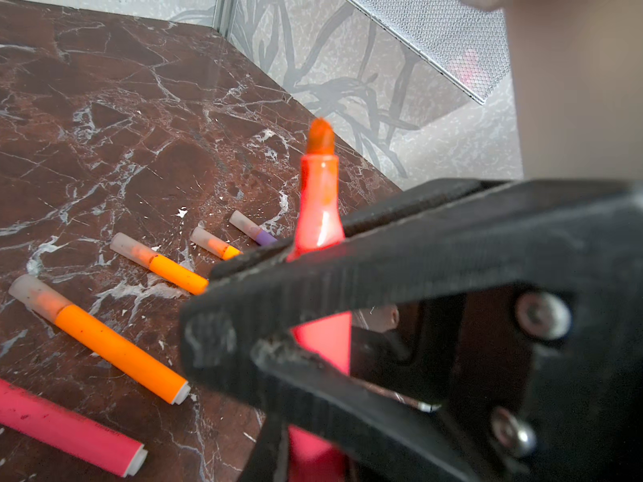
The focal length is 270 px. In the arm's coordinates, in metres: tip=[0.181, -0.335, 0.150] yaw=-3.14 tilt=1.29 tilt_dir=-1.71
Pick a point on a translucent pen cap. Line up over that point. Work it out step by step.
Translucent pen cap: at (29, 290)
Where the gripper would land: (225, 464)
Offset right in the image ≈ -0.153 m
Offset up in the image ≈ 0.077 m
Image right, in the arm's axes = (cos(yaw), sin(yaw)) = (cos(-3.14), sin(-3.14)) = (-1.000, -0.002)
Image up, in the arm's axes = (-sin(yaw), cos(yaw)) = (0.002, -1.000)
Move = offset right × image right + offset up × image up = -0.153 × (-1.000, -0.002) + 0.077 × (0.002, -1.000) = (0.153, -0.077) m
New position = tip + move = (0.181, -0.335) + (0.153, -0.077) = (0.334, -0.412) m
Distance to move = √(0.153² + (-0.077)²) = 0.171 m
Lined up to begin with (within 0.02 m)? 0.171 ≥ 0.02, so no
